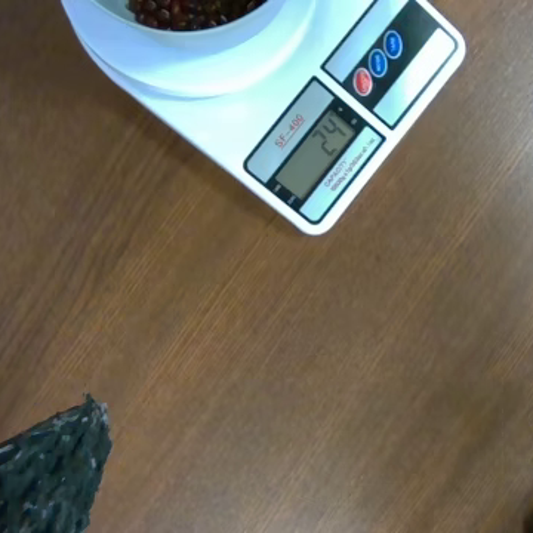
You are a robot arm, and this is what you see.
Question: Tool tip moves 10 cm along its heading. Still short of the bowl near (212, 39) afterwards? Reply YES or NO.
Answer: YES

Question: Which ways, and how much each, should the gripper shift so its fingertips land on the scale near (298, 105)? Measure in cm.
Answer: Shift 2.4 cm left, 3.4 cm up and 22.0 cm forward.

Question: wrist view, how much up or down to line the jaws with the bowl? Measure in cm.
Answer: 6.9 cm up relative to the gripper axis.

